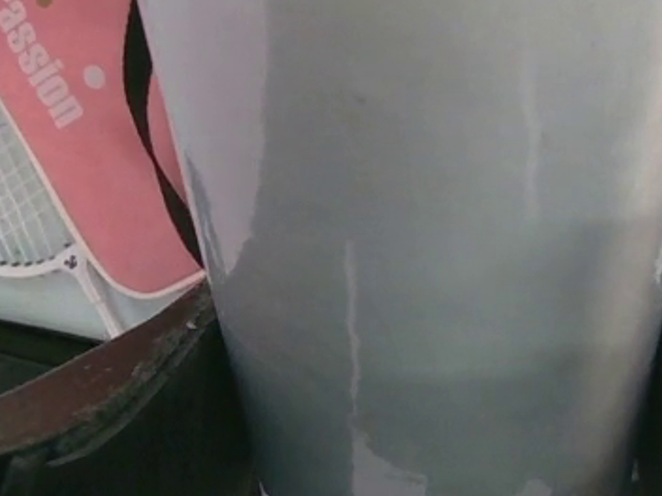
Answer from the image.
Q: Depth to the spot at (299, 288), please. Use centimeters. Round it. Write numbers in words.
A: Eight centimetres
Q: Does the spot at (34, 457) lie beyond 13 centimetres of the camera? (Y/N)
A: N
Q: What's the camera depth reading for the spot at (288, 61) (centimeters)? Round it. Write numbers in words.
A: Seven centimetres
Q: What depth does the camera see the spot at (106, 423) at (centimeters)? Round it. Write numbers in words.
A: Eight centimetres
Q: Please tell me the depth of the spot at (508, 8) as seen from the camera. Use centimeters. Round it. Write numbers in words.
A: Six centimetres
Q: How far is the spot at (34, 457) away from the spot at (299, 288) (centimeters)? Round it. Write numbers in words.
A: Three centimetres
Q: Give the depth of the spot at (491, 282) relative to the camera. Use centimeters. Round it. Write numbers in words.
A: Eight centimetres
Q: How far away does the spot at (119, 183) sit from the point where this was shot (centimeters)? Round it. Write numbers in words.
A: Thirty-six centimetres
